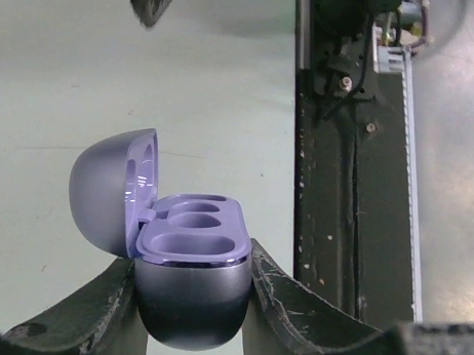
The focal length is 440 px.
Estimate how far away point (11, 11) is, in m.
0.466
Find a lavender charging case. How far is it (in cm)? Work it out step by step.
Location: (180, 233)
Edges: (107, 139), (236, 331)
Apparent size = sqrt((236 - 107)**2 + (331 - 139)**2) = 231 px
True size ~ 5.7 cm
Depth = focal length * true size / apparent size = 440 * 5.7 / 231 = 10.9 cm
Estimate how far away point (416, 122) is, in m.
0.487
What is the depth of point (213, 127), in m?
0.464
